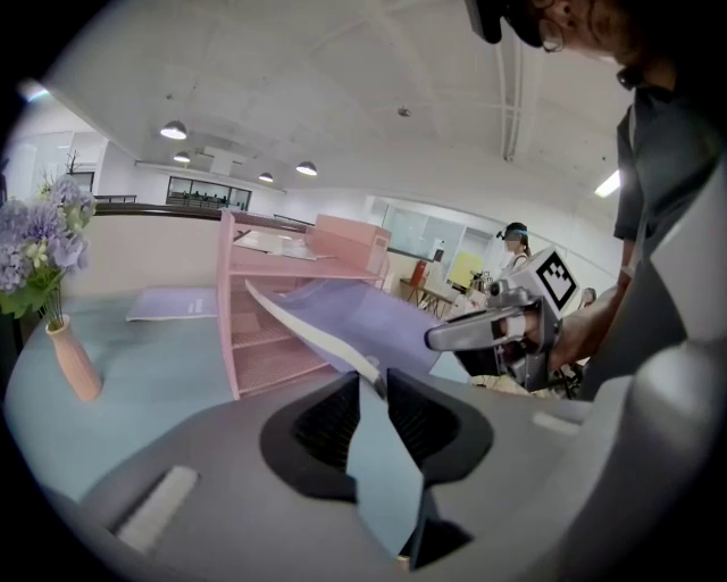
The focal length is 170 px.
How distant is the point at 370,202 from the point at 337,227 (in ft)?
14.646

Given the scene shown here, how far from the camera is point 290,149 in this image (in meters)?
3.994

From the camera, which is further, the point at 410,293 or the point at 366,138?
the point at 366,138

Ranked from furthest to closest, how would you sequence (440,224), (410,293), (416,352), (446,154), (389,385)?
1. (440,224)
2. (446,154)
3. (410,293)
4. (416,352)
5. (389,385)

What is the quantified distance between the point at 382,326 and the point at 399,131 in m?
4.537

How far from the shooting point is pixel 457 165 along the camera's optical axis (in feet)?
9.414

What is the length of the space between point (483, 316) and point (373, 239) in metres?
0.236

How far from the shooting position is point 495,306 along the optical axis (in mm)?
190

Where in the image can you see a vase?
[74,358]

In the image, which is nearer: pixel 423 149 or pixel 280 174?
pixel 423 149

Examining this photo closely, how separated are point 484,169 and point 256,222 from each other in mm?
4063

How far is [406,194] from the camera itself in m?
3.601

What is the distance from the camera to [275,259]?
209mm

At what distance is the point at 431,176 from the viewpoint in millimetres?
3215

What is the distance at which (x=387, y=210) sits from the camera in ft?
16.872

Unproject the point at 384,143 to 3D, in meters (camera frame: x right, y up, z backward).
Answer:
(0.437, 3.582, -3.469)

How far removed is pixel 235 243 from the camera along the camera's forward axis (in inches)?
8.31

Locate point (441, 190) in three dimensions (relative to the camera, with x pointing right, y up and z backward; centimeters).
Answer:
(159.0, 210.2, -319.3)
